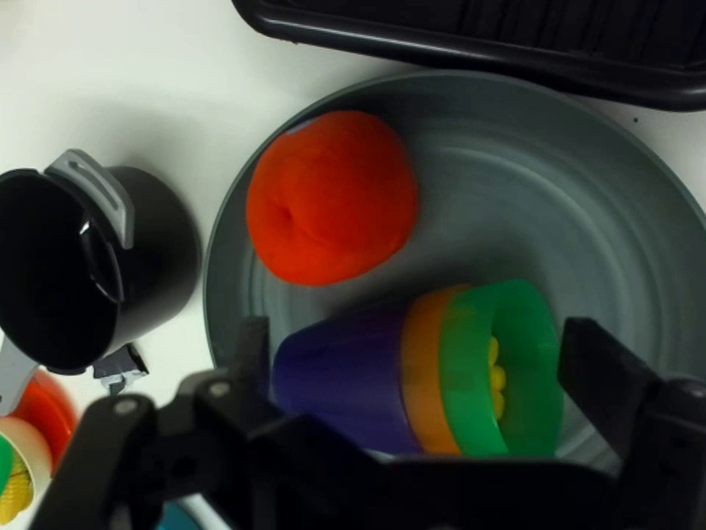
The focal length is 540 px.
Question: Does the part of the large grey round dish at [571, 192] fall inside the left half of the frame?
(1) no
(2) yes
Answer: (1)

Question: Pushed sideways the short way to the frame's border, which border does the red plate at [49, 405] hit, right or left?
(1) left
(2) right
Answer: (1)

